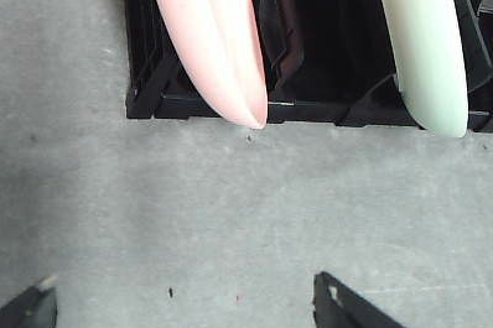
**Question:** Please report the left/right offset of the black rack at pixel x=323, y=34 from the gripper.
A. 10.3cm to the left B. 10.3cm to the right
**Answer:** B

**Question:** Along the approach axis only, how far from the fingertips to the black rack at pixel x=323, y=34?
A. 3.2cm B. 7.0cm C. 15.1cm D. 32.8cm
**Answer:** D

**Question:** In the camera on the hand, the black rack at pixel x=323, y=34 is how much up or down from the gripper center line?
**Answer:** 1.0cm up.

